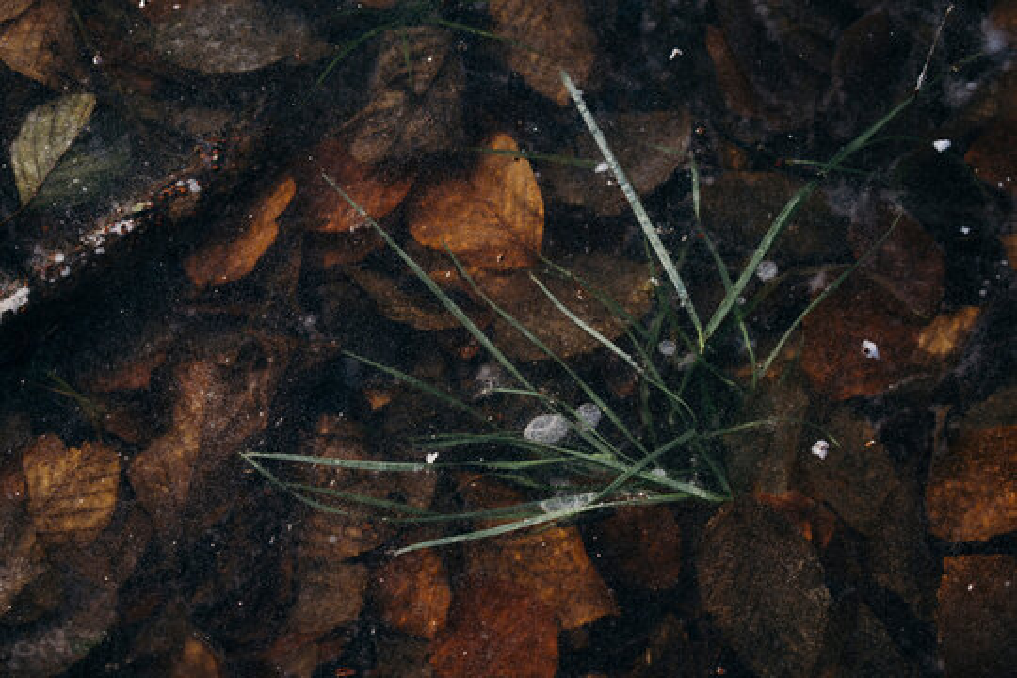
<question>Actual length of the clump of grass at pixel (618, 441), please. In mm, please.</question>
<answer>about 294 mm</answer>
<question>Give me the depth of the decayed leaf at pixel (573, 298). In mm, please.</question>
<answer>about 377 mm</answer>
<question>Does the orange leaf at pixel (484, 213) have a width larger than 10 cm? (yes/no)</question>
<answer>no</answer>
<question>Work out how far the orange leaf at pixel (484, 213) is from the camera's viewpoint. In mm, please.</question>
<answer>about 380 mm</answer>
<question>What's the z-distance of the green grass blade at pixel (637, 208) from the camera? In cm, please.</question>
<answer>about 35.8 cm</answer>
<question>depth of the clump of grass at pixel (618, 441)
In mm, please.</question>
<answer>about 382 mm</answer>
